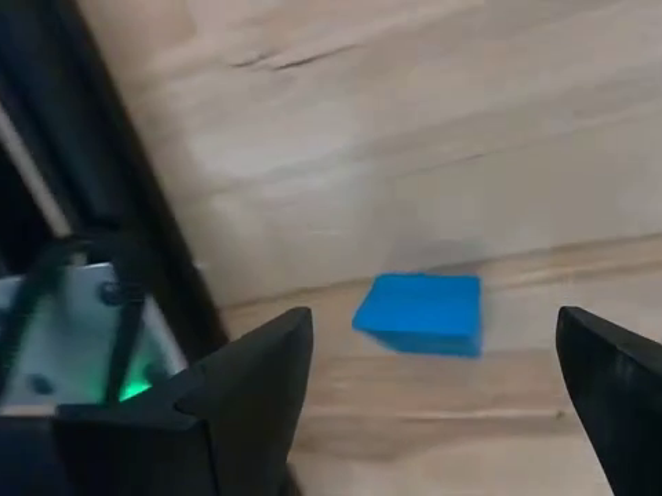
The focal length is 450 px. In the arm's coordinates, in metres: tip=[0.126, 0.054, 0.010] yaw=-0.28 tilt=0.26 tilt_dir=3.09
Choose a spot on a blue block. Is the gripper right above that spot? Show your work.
Blue block: at (422, 313)
Going straight down, the gripper lands at: (440, 329)
Gap right in the picture ≈ -0.006 m
Gap up in the picture ≈ 0.002 m
Picture right, in the arm's axes = (cos(yaw), sin(yaw)) = (cos(-0.28), sin(-0.28)) = (0.961, -0.276)
Picture up, in the arm's axes = (-sin(yaw), cos(yaw)) = (0.276, 0.961)
Move = gap right · picture right + gap up · picture up = -0.006 · (0.961, -0.276) + 0.002 · (0.276, 0.961) = (-0.005, 0.004) m
New position = tip + move = (0.126, 0.054) + (-0.005, 0.004) = (0.121, 0.058) m
Length of the move = √((-0.005)² + 0.004²) = 0.006 m
Lined up (within 0.02 m)? 0.006 < 0.02, so yes
